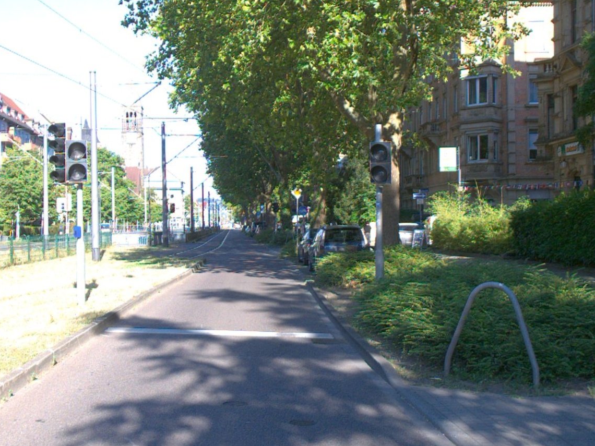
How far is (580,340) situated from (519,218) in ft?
67.8

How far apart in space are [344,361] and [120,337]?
316cm

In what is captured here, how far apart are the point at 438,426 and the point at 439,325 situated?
8.43 ft

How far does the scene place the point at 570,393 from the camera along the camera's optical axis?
25.2 feet

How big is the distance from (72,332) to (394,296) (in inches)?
178

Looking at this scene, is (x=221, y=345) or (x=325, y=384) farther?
(x=221, y=345)

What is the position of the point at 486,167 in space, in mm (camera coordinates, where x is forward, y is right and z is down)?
(55775, 12322, -3452)

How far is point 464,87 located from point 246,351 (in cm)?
4916

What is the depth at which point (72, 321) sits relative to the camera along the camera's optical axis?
11.1 metres

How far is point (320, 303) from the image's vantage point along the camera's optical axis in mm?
16154

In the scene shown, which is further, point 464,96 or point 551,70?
point 464,96

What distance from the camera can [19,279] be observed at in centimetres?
2163

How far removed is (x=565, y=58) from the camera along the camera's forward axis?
39.8 metres

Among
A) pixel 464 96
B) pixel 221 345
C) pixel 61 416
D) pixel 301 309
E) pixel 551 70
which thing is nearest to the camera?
pixel 61 416

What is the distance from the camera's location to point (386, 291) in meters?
12.7

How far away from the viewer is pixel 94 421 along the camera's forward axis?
21.2 ft

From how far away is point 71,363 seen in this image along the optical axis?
8972 millimetres

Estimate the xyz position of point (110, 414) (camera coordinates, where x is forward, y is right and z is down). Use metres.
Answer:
(6.71, -1.51, 1.47)

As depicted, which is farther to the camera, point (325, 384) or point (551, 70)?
point (551, 70)

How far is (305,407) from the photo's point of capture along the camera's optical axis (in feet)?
23.6

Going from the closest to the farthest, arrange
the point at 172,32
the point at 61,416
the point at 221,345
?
1. the point at 61,416
2. the point at 221,345
3. the point at 172,32

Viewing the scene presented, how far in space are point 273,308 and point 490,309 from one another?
6.13 meters

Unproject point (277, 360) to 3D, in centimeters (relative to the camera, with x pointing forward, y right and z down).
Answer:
(974, -24, 151)
